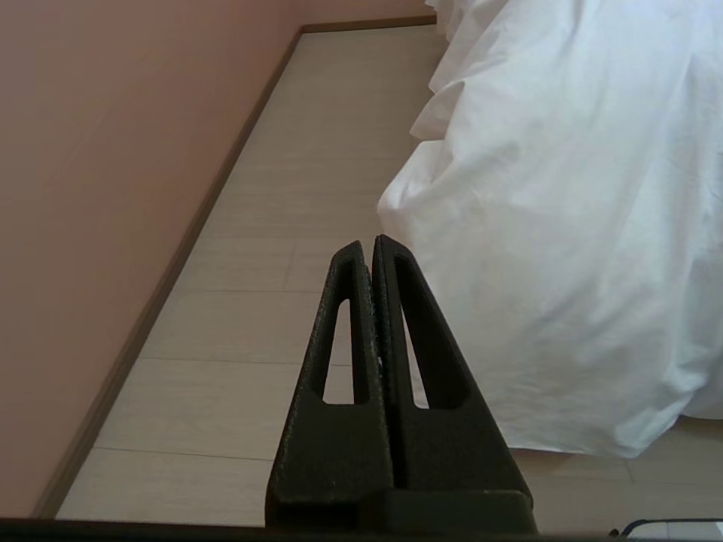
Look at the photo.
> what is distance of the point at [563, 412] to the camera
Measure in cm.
58.0 cm.
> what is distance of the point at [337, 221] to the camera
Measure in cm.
125.1 cm.
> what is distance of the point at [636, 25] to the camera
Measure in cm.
46.5 cm.
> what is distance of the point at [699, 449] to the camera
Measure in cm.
74.5 cm.
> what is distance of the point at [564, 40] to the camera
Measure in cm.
47.1 cm.
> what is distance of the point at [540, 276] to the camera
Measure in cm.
49.6 cm.
